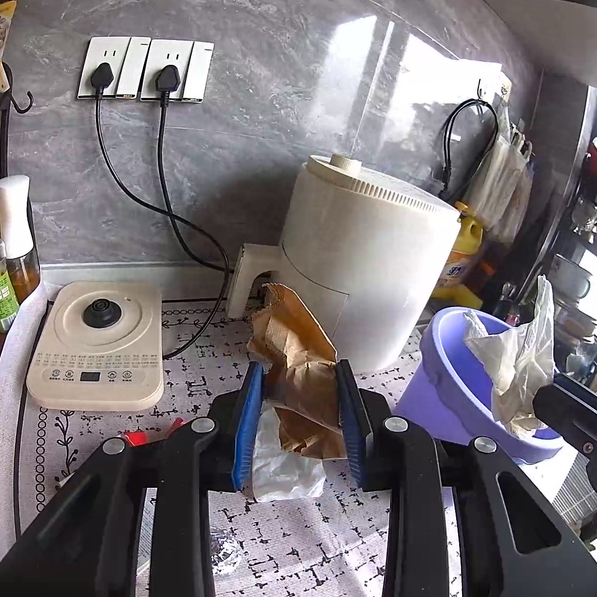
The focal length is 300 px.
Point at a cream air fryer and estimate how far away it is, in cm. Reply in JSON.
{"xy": [363, 249], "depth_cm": 30.0}
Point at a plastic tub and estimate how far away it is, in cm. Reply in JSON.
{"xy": [447, 394], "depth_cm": 19.8}
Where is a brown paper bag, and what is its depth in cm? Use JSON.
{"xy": [287, 337], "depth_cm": 13.2}
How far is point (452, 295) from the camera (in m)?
0.693
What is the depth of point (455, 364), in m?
0.333
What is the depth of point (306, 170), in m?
0.343
